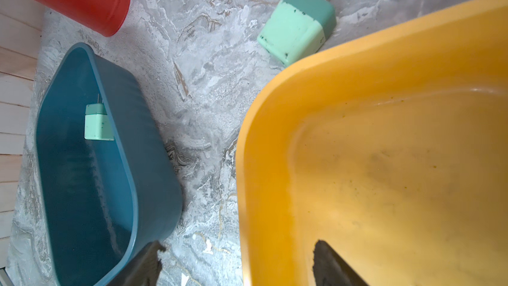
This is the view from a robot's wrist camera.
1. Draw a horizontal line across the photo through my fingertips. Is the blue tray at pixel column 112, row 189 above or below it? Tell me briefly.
In the photo, the blue tray at pixel column 112, row 189 is above the fingertips.
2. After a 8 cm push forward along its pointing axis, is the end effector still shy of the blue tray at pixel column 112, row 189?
Yep.
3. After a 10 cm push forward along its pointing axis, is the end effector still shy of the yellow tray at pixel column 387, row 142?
Nope.
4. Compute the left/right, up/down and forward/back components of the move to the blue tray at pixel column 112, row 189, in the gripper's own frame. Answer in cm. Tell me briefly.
Go 17.9 cm left, 9.5 cm down and 15.7 cm forward.
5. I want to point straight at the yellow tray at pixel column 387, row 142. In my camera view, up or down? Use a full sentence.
To line up on the yellow tray at pixel column 387, row 142, the camera view shows the gripper should go up.
